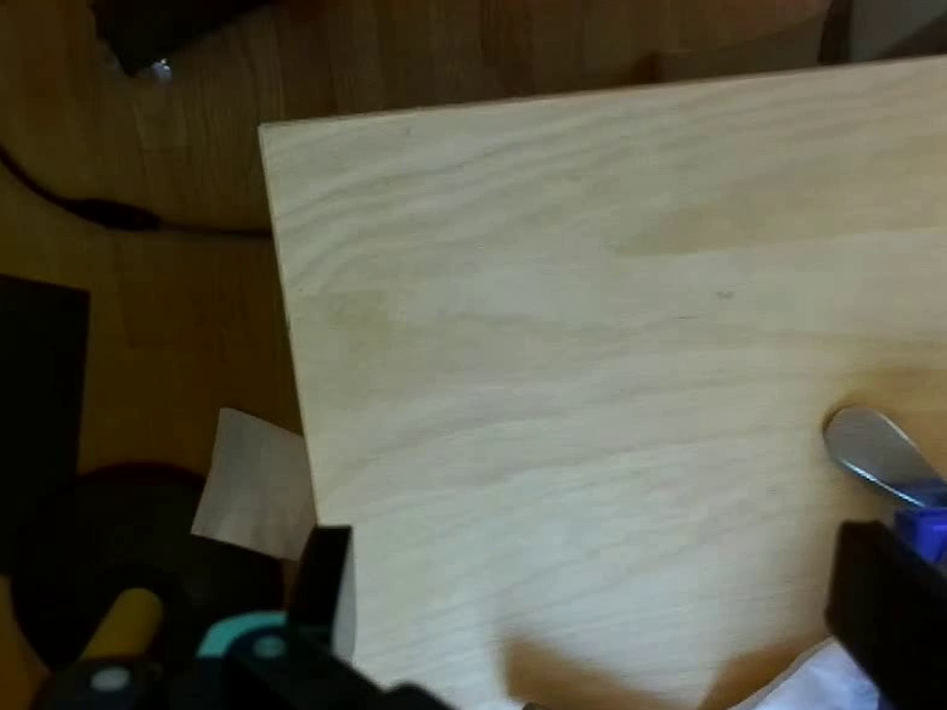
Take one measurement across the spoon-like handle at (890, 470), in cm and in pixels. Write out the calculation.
Physical size ≈ 2.5 cm
Opposite edges: (879, 491), (910, 438)
Apparent size = √((910 - 879)² + (491 - 438)²) = 61 px
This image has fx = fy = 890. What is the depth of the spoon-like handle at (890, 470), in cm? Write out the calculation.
Distance from the camera = focal length × physical size / apparent size = 890 × 2.5 / 61 = 36.5 cm
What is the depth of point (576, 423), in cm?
37.0
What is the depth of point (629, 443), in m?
0.37
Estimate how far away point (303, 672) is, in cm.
10.9
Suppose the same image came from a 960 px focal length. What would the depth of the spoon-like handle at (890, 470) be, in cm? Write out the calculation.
Distance from the camera = focal length × physical size / apparent size = 960 × 2.5 / 61 = 39.3 cm
